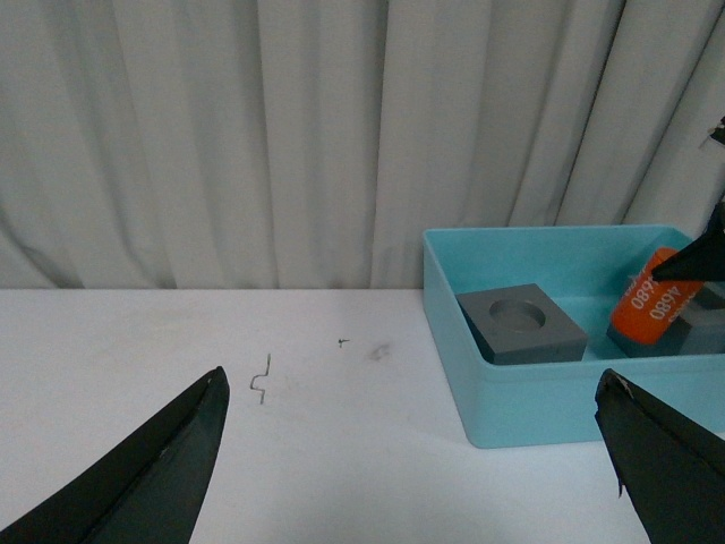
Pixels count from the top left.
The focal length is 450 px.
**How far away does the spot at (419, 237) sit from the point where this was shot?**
About 21.8 inches

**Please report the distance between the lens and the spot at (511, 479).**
About 14.4 inches

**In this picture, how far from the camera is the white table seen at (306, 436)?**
About 15.8 inches

